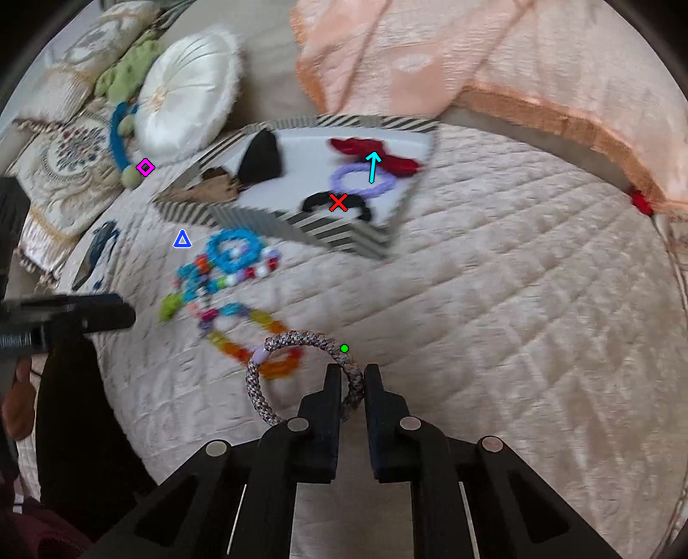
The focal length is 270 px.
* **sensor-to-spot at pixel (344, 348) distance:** 0.122 meters
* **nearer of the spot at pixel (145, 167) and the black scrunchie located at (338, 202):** the black scrunchie located at (338, 202)
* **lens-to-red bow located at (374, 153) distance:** 0.247 meters
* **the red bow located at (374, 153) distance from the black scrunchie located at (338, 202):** 0.078 meters
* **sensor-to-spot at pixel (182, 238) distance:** 0.263 meters
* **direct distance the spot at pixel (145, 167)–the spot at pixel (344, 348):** 0.796 meters
